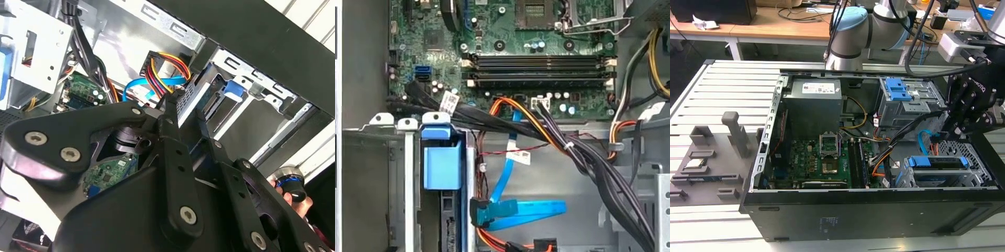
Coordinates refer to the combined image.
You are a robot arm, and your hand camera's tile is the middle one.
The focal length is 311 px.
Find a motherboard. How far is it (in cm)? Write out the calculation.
Position in the image: (538, 26)
Edges: (389, 34), (614, 38)
Apparent size = √((614 − 389)² + (38 − 34)²) = 225 px
Actual size ≈ 24.6 cm
Distance = focal length × actual size ÷ apparent size = 311 × 24.6 ÷ 225 = 34.0 cm
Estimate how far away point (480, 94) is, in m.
0.335
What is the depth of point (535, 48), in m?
0.331
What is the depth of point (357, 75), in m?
0.256
